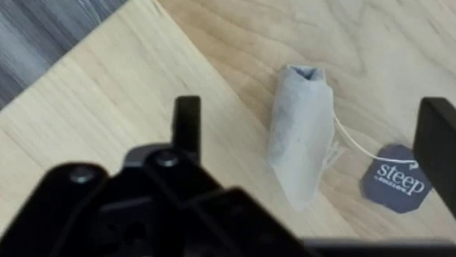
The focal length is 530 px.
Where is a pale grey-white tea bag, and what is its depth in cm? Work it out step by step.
Pixel: (301, 141)
Edges: (297, 211), (314, 67)
Size in the image = √((314 − 297)² + (211 − 67)²) = 145 px
True size ≈ 5.8 cm
Depth = focal length × true size ÷ size in the image = 530 × 5.8 ÷ 145 = 21.2 cm
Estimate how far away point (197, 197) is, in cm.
10.0
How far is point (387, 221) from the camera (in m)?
0.230
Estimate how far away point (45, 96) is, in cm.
22.1
